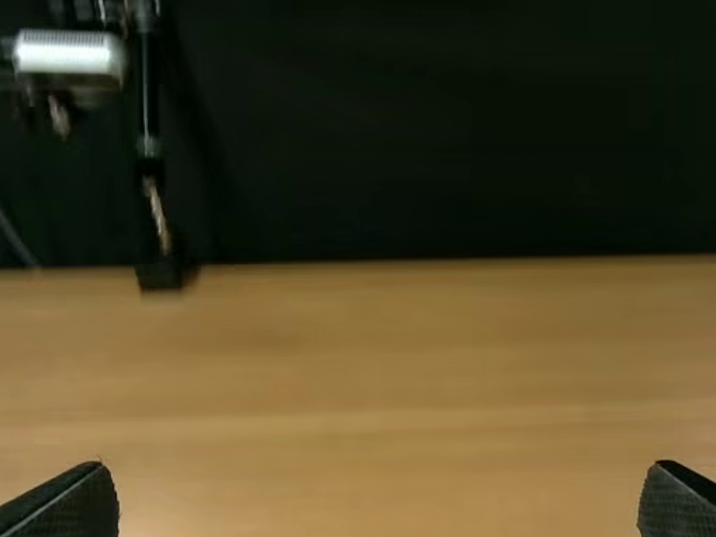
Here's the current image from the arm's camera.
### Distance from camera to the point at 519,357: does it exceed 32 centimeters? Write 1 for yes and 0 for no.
1

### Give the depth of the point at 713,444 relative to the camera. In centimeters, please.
about 43.6 centimeters

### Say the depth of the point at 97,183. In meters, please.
about 0.680 meters

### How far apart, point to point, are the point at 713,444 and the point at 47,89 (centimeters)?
about 63.5 centimeters

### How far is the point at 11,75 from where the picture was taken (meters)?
about 0.461 meters

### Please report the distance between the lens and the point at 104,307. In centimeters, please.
about 60.8 centimeters

